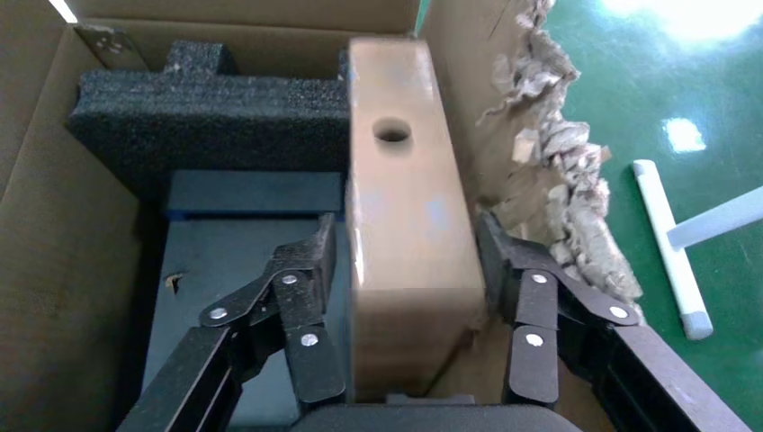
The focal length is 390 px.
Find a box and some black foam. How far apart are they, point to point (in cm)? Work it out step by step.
Box: at (80, 251), depth: about 30.3 cm
Black foam: at (192, 117), depth: about 30.4 cm
Difference in the image plane: about 13.6 cm
Depth difference = 30.4 - 30.3 = 0.1 cm
Total distance = sqrt(difference in the image plane^2 + depth difference^2) = sqrt(13.6^2 + 0.1^2) = 13.6 cm
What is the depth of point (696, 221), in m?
1.071
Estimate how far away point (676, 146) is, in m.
1.394
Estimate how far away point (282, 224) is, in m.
0.383
